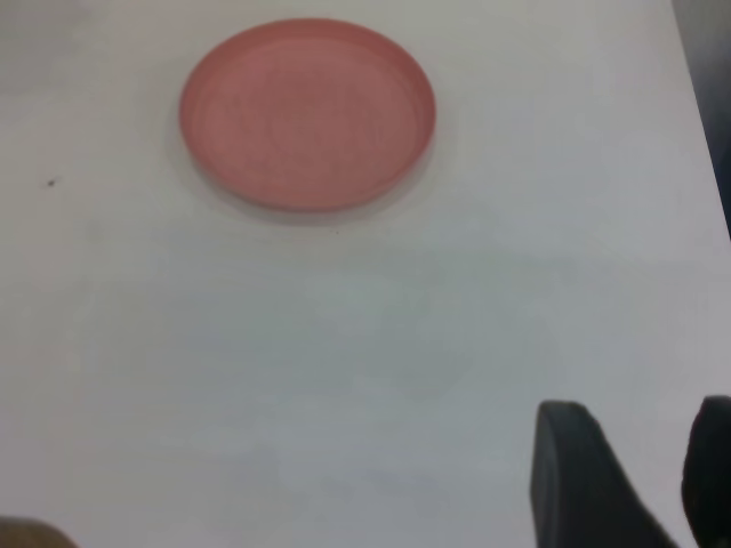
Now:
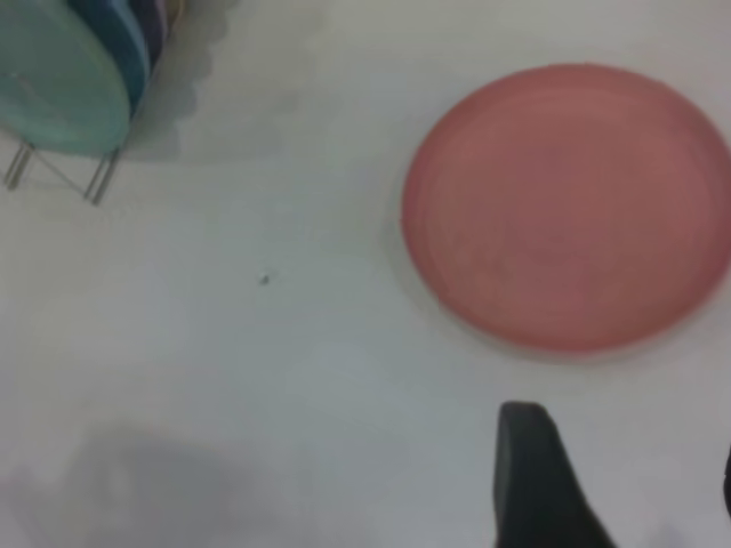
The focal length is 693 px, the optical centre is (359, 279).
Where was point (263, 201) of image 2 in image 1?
[46, 121]
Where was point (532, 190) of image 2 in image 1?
[287, 108]
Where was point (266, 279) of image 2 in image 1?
[52, 183]
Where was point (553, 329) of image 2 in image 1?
[309, 201]
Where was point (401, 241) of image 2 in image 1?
[180, 148]
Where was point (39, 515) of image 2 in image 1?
out of view
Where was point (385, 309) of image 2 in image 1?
[169, 199]
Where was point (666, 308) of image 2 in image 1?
[390, 181]
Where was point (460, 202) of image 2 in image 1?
[230, 117]
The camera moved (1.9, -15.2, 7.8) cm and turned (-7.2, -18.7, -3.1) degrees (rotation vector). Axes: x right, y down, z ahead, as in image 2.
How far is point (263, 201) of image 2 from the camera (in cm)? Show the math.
In image 1: (46, 121)
Lens distortion: small
With the camera's turn undone = (46, 121) rotated by (7.2, 18.7, 3.1) degrees = (295, 33)
Disparity in y = 33 - 201 = -168 px
Pixels from centre = 33 - 279 = -246 px
Depth = (focal length × move down - pixels from centre × move ahead) / disparity = (693 × (-15.2) - (-246) × 7.8) / (-168) = (-10533.6 - (-1918.8)) / (-168) = -8614.8 / (-168) = 51.3 cm
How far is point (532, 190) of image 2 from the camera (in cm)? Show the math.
In image 1: (287, 108)
Lens distortion: small
With the camera's turn undone = (287, 108) rotated by (7.2, 18.7, 3.1) degrees = (531, 9)
Disparity in y = 9 - 190 = -181 px
Pixels from centre = 9 - 279 = -270 px
Depth = (focal length × move down - pixels from centre × move ahead) / disparity = (693 × (-15.2) - (-270) × 7.8) / (-181) = (-10533.6 - (-2106)) / (-181) = -8427.6 / (-181) = 46.6 cm
